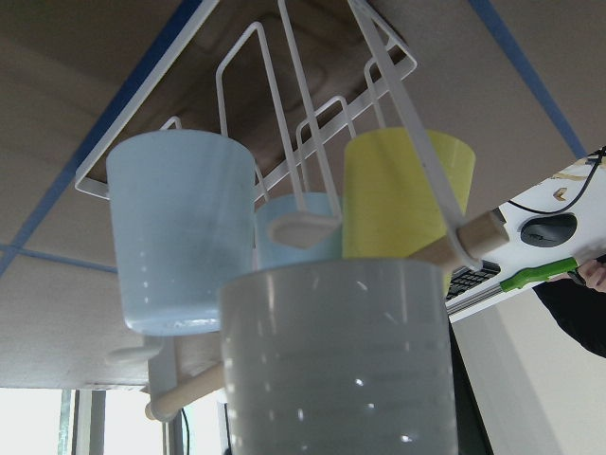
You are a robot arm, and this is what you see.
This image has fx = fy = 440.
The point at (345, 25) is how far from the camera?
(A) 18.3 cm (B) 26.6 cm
B

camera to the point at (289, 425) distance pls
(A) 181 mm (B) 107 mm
B

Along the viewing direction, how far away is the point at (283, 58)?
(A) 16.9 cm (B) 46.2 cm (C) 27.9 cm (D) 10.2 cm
C

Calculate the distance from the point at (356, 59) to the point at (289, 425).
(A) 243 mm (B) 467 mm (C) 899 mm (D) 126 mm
A

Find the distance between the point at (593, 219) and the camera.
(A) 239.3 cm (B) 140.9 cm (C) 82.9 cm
C

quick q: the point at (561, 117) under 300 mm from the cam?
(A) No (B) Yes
A

